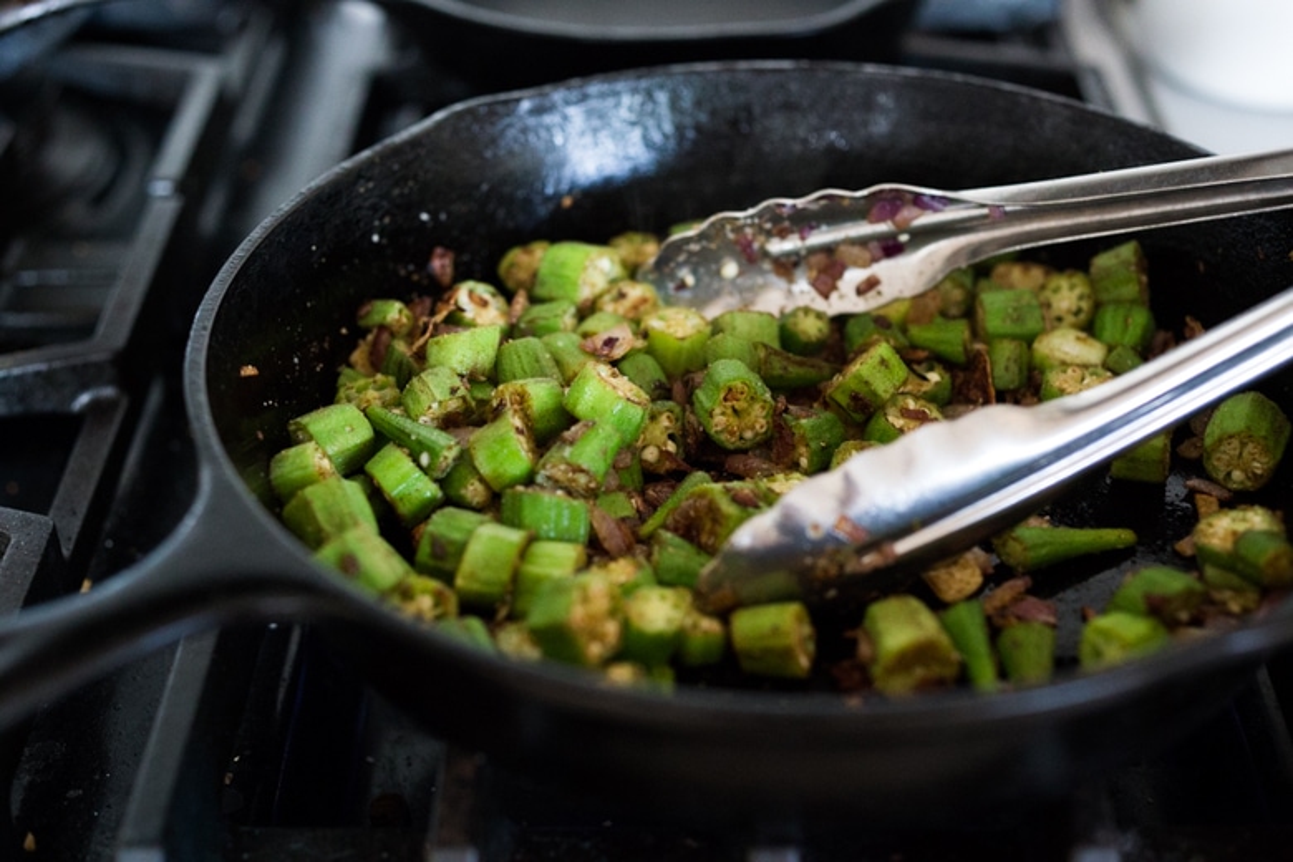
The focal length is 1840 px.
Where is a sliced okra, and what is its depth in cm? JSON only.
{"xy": [337, 435], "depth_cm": 41.8}
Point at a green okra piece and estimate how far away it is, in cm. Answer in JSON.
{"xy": [1056, 544], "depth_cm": 40.8}
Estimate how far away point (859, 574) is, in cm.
38.0
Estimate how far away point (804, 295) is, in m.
0.47
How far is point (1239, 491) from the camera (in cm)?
42.2
